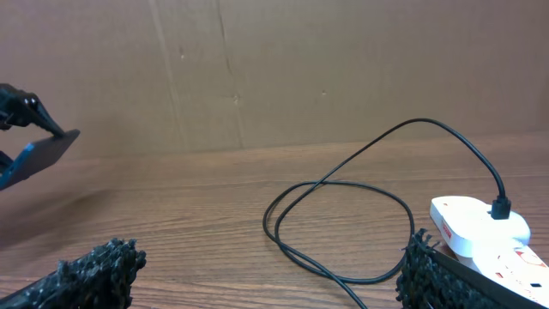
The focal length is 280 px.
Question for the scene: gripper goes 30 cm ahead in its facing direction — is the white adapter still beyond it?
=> no
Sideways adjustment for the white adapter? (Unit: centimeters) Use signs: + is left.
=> -20.4
